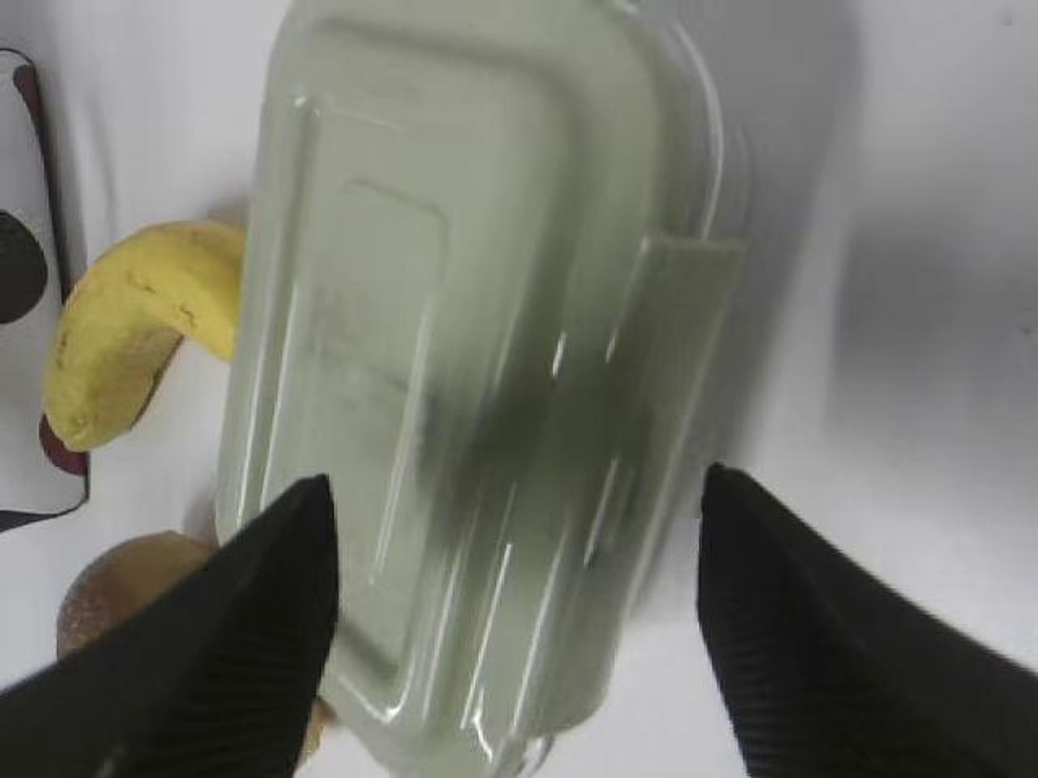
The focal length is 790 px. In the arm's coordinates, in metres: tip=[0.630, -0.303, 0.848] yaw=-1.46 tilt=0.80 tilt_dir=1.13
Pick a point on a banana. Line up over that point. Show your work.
Banana: pixel (164, 287)
Going straight down, the gripper lands at: (520, 524)
Gap right in the picture ≈ -0.163 m
Gap up in the picture ≈ 0.042 m
Picture right, in the arm's axes = (cos(yaw), sin(yaw)) = (cos(-1.46), sin(-1.46)) = (0.111, -0.994)
Picture up, in the arm's axes = (-sin(yaw), cos(yaw)) = (0.994, 0.111)
Move = gap right * picture right + gap up * picture up = -0.163 * (0.111, -0.994) + 0.042 * (0.994, 0.111) = (0.024, 0.167) m
Target = tip + move = (0.630, -0.303) + (0.024, 0.167) = (0.654, -0.136) m
Distance to move = sqrt(0.024^2 + 0.167^2) = 0.169 m
Lined up to begin with (within 0.02 m)? 0.169 >= 0.02, so no
